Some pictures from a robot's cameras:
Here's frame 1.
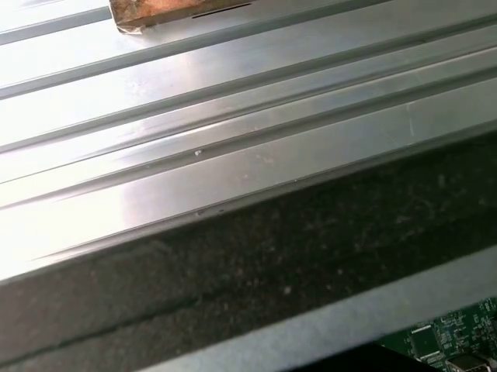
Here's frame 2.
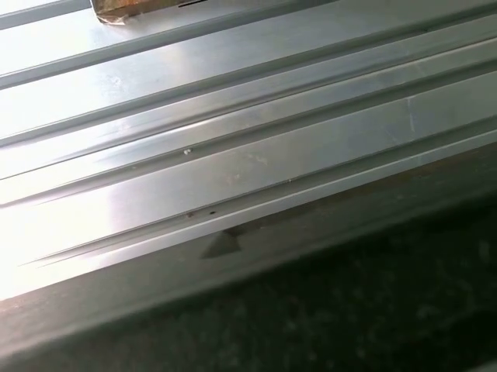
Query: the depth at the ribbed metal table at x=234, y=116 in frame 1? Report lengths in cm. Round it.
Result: The depth is 21 cm.
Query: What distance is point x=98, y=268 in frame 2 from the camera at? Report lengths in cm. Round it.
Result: 20 cm.
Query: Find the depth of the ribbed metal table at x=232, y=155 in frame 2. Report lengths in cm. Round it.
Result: That's 20 cm.
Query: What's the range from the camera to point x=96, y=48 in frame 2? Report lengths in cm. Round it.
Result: Close to 20 cm.
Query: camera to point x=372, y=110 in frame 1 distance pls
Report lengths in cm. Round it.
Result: 22 cm.
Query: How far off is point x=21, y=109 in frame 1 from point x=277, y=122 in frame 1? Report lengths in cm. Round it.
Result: Looks like 17 cm.
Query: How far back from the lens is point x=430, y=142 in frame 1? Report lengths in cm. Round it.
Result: Close to 23 cm.
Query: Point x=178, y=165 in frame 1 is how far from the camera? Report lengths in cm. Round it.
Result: The camera is 21 cm from point x=178, y=165 in frame 1.
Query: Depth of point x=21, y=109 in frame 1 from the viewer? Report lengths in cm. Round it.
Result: About 21 cm.
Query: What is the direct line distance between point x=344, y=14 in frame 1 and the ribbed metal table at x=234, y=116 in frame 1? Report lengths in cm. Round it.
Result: 11 cm
